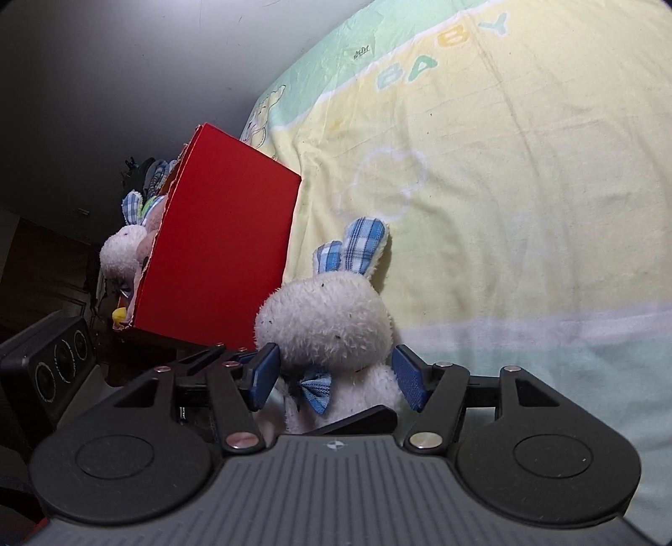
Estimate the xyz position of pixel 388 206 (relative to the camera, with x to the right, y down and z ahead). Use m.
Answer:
(0.037, -0.048, 0.220)

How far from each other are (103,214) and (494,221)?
1992mm

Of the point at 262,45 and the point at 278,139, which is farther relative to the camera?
the point at 262,45

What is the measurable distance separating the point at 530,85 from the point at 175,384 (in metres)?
0.248

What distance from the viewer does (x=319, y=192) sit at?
0.296 m

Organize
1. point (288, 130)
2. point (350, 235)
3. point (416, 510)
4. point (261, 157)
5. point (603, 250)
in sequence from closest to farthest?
point (416, 510), point (603, 250), point (350, 235), point (261, 157), point (288, 130)

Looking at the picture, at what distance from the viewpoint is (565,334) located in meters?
0.110

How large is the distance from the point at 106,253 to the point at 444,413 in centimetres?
35.1

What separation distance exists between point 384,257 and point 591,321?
0.444 feet

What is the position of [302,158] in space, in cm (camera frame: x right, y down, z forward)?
(-4.0, -13.0, 34.1)

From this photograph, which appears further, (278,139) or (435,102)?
(278,139)

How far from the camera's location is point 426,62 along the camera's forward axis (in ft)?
0.786

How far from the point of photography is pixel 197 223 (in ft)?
0.756

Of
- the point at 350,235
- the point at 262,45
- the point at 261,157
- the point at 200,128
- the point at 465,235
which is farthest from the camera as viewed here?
the point at 262,45

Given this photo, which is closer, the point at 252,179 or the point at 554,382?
the point at 554,382

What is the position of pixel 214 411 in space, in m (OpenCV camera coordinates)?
(-0.030, 0.034, 0.066)

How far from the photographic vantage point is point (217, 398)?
7.3 cm

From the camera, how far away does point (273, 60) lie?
1.847 ft

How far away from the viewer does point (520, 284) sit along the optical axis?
13.4 centimetres

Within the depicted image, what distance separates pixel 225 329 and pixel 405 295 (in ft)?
0.463

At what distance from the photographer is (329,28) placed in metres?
0.476

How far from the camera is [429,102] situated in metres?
0.221
